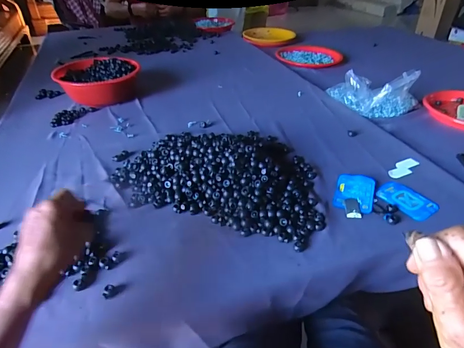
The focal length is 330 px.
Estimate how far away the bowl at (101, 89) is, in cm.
94.9
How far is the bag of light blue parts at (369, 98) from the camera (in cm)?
88.1
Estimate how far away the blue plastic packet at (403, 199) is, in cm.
58.1
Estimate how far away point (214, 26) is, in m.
1.65
